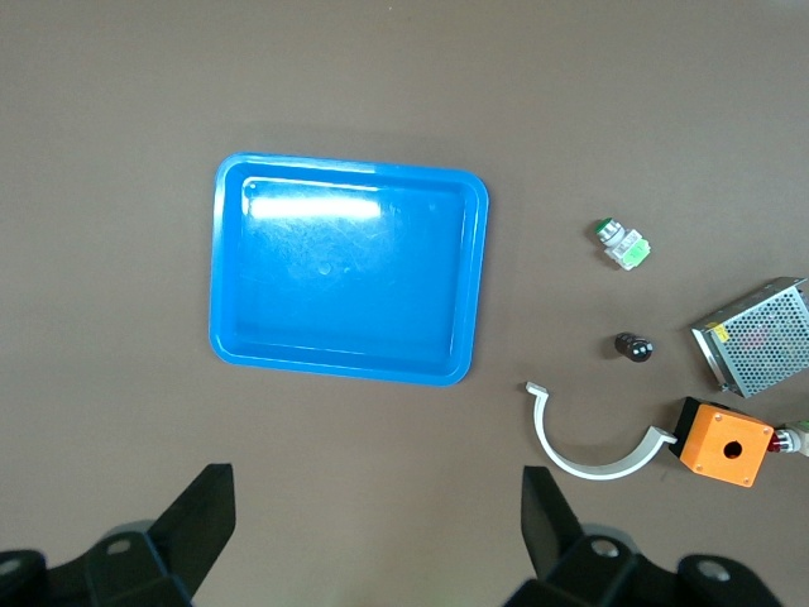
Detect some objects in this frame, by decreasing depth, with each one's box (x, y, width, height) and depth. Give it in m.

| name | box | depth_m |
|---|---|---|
| blue plastic tray | [210, 153, 278, 233] | 0.628 |
| white curved plastic part | [526, 382, 150, 99] | 0.622 |
| metal power supply | [691, 277, 118, 120] | 0.581 |
| green and white connector | [595, 218, 56, 53] | 0.576 |
| orange and black box | [669, 397, 105, 90] | 0.574 |
| black cylindrical knob | [614, 333, 40, 30] | 0.569 |

